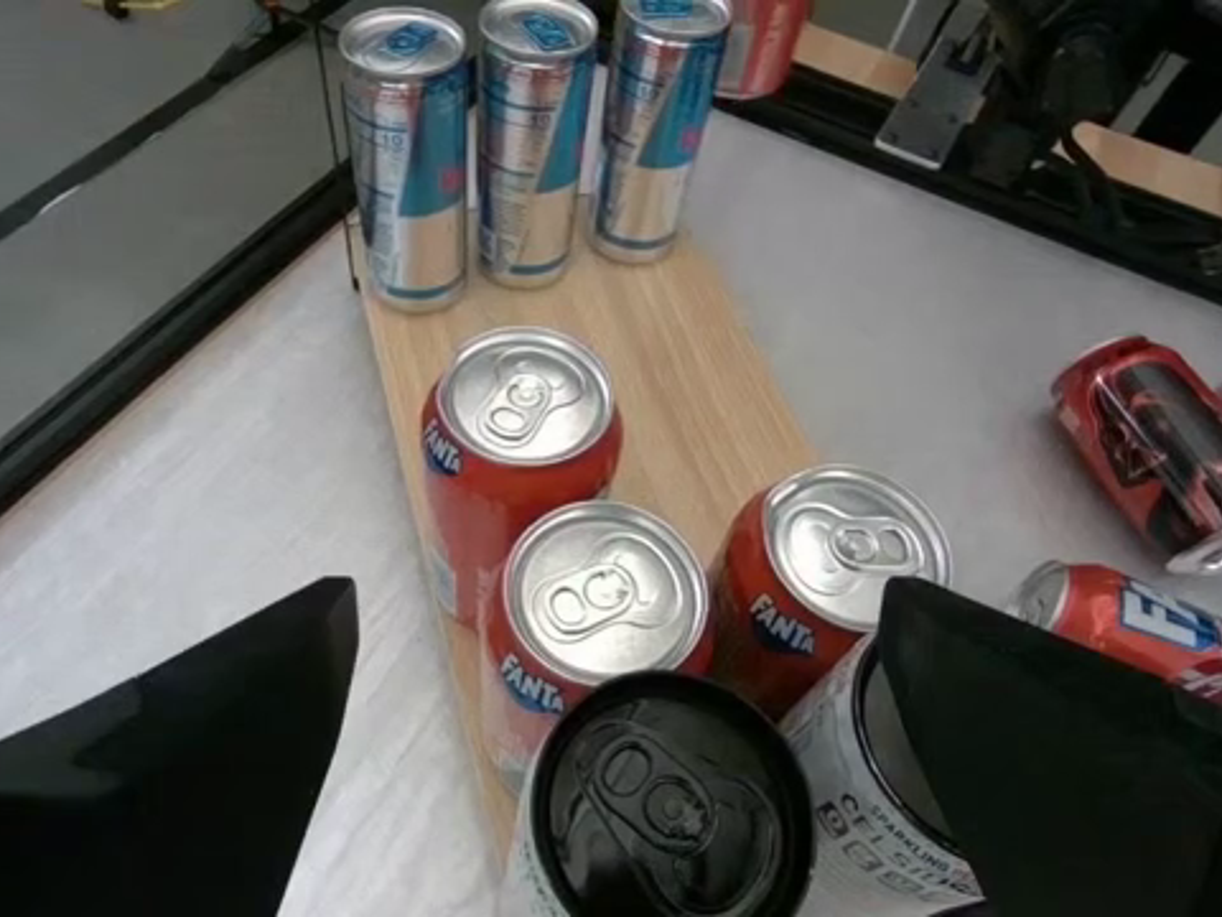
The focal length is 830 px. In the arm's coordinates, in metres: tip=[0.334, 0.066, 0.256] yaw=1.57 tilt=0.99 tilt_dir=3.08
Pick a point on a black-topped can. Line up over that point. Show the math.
Black-topped can: at (663, 831)
Spot straight below the gripper: (560, 756)
Offset right in the picture ~ 0.019 m
Offset up in the picture ~ -0.013 m
Picture right, in the arm's axes = (cos(yaw), sin(yaw)) = (cos(1.57), sin(1.57)) = (0.001, 1.000)
Picture up, in the arm's axes = (-sin(yaw), cos(yaw)) = (-1.000, 0.001)
Move = offset right * picture right + offset up * picture up = 0.019 * (0.001, 1.000) + (-0.013) * (-1.000, 0.001) = (0.013, 0.019) m
Target = tip + move = (0.334, 0.066) + (0.013, 0.019) = (0.347, 0.085) m
Length of the move = sqrt(0.013**2 + 0.019**2) = 0.023 m
Lined up to begin with (within 0.02 m)? 0.023 >= 0.02, so no
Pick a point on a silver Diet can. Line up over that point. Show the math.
Silver Diet can: at (403, 47)
Spot straight below the gripper: (560, 756)
Offset right in the picture ~ -0.060 m
Offset up in the picture ~ 0.288 m
Picture right, in the arm's axes = (cos(yaw), sin(yaw)) = (cos(1.57), sin(1.57)) = (0.001, 1.000)
Picture up, in the arm's axes = (-sin(yaw), cos(yaw)) = (-1.000, 0.001)
Move = offset right * picture right + offset up * picture up = -0.060 * (0.001, 1.000) + 0.288 * (-1.000, 0.001) = (-0.288, -0.060) m
Target = tip + move = (0.334, 0.066) + (-0.288, -0.060) = (0.046, 0.006) m
Length of the move = sqrt((-0.288)**2 + (-0.060)**2) = 0.294 m
Lined up to begin with (within 0.02 m)? 0.294 >= 0.02, so no
